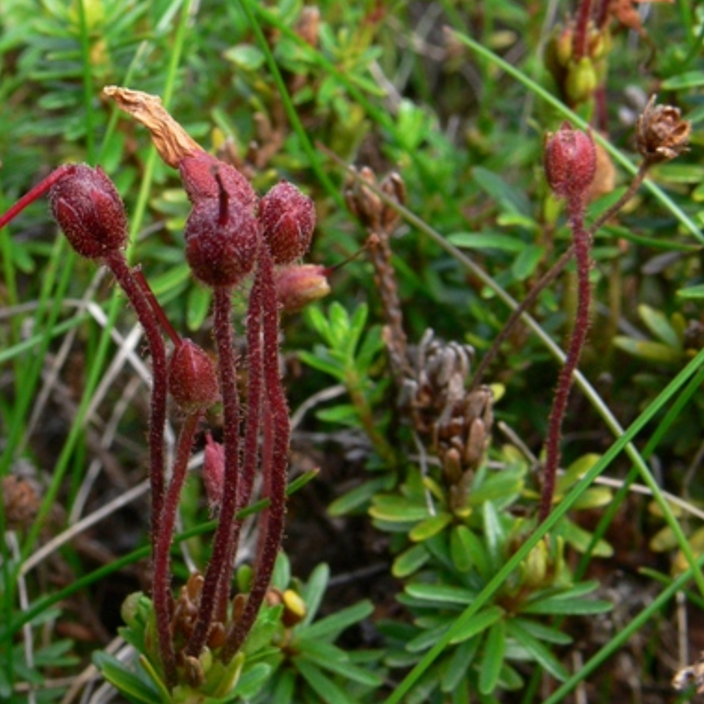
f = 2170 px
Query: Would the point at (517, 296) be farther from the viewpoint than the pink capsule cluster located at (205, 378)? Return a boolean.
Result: true
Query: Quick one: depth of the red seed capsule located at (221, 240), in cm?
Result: 11.3 cm
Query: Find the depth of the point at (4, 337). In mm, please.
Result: 171 mm
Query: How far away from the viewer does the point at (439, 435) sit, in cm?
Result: 14.0 cm
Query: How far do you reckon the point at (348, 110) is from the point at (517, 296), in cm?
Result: 2.0 cm
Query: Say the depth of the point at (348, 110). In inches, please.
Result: 6.4 in
